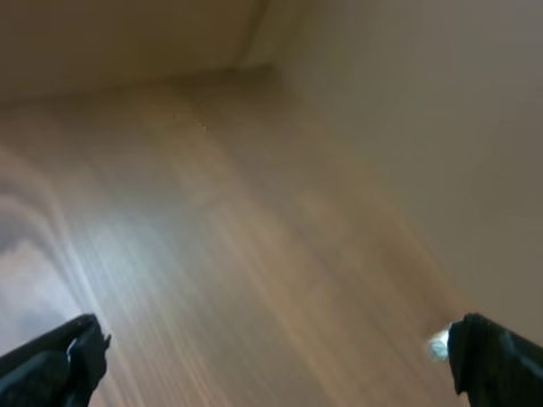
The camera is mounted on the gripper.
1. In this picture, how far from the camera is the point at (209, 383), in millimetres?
457 mm
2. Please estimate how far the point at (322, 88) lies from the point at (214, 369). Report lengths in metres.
0.604 m
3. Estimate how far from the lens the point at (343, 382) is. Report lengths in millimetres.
524 mm
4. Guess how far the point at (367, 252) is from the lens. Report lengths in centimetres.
67.8 cm
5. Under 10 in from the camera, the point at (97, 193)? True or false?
False
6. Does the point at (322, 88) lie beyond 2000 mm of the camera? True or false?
False
